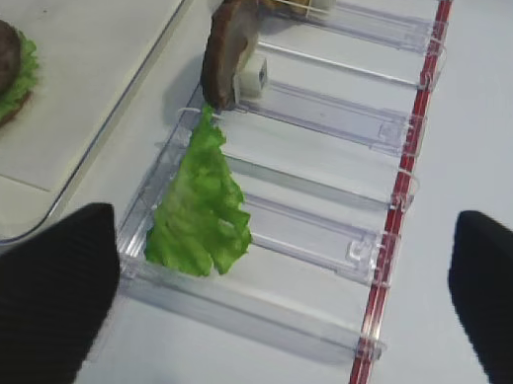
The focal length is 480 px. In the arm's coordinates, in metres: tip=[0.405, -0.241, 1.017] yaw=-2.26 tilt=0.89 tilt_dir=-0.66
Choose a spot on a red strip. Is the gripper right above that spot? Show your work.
Red strip: pixel (375, 307)
Going straight down, the gripper lands at: (295, 336)
Offset right in the image ~ 0.052 m
Offset up in the image ~ 0.018 m
Image right, in the arm's axes = (cos(yaw), sin(yaw)) = (cos(-2.26), sin(-2.26)) = (-0.636, -0.772)
Image up, in the arm's axes = (-sin(yaw), cos(yaw)) = (0.772, -0.636)
Move = offset right * image right + offset up * image up = 0.052 * (-0.636, -0.772) + 0.018 * (0.772, -0.636) = (-0.019, -0.052) m
New position = tip + move = (0.405, -0.241) + (-0.019, -0.052) = (0.386, -0.293) m
Length of the move = sqrt((-0.019)**2 + (-0.052)**2) = 0.055 m
Lined up (within 0.02 m)? 0.055 >= 0.02, so no
